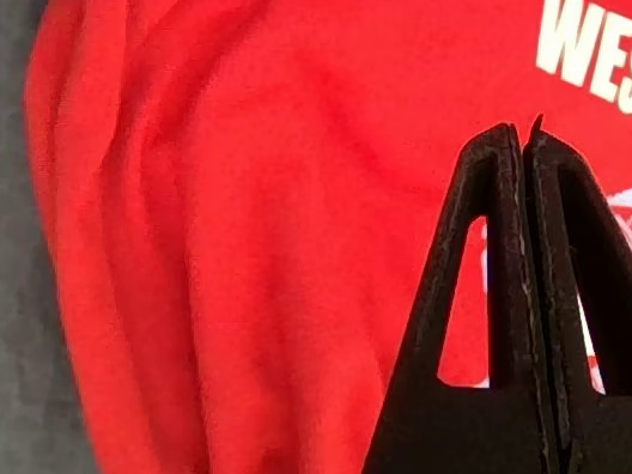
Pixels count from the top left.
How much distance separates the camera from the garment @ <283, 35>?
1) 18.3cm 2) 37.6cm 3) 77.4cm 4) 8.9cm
1)

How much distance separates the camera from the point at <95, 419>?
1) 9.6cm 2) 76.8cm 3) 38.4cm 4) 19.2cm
4)

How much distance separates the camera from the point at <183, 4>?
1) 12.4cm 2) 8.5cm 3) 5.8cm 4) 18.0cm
4)

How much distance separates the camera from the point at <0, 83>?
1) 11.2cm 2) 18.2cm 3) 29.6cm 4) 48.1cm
2)

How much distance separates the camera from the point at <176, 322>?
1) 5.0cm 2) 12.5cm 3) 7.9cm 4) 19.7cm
4)

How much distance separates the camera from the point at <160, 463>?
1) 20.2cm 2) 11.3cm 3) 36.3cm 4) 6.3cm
1)

